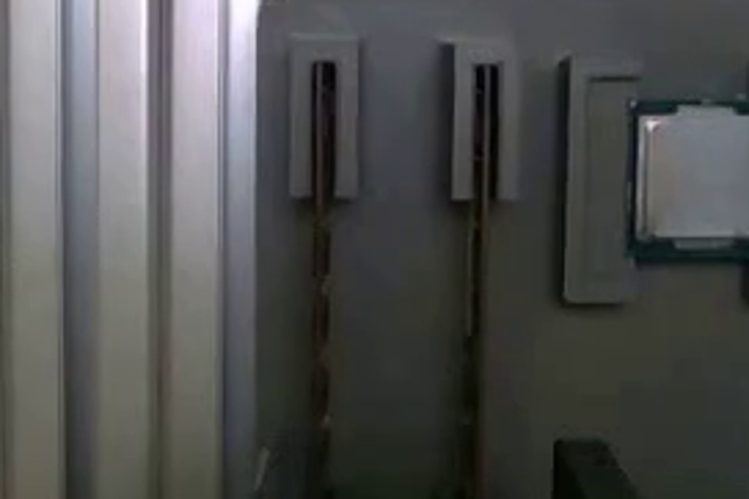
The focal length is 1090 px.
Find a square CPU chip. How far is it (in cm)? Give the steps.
Pixel: (700, 153)
Edges: (704, 103), (704, 257)
Size in pixels = 257 - 103 = 154 px
Actual size ≈ 3.6 cm
Depth = focal length · actual size / size in pixels = 1090 · 3.6 / 154 = 25.5 cm
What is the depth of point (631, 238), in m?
0.257
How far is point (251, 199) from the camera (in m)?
0.270
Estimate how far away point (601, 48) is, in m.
0.260
